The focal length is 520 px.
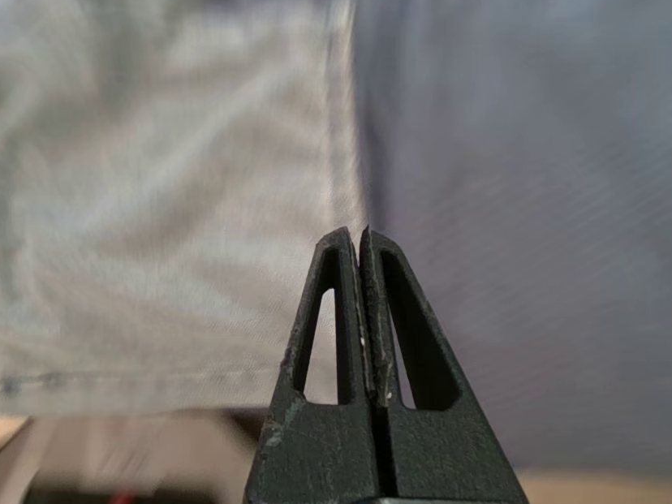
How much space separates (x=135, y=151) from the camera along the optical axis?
0.373 meters

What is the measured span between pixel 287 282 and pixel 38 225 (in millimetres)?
194

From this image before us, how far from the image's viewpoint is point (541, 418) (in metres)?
0.299

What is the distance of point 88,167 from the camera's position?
1.239ft

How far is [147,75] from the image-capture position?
1.274 ft

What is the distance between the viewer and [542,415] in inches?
11.76

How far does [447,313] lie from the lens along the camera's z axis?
1.022 ft

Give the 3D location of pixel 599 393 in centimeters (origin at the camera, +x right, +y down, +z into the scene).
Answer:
(14.7, 7.9, 29.5)

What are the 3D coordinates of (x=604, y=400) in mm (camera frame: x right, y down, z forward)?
(149, 83, 295)

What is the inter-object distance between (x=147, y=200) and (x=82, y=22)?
6.60 inches

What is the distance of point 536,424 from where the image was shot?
0.981 ft

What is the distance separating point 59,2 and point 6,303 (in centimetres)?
24.7

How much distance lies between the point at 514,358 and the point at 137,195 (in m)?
0.270

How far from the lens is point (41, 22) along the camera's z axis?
41.1cm

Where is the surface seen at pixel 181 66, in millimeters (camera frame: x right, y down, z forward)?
(-116, -138, 386)

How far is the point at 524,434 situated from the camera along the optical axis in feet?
0.984

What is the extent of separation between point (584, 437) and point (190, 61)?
36.1 centimetres
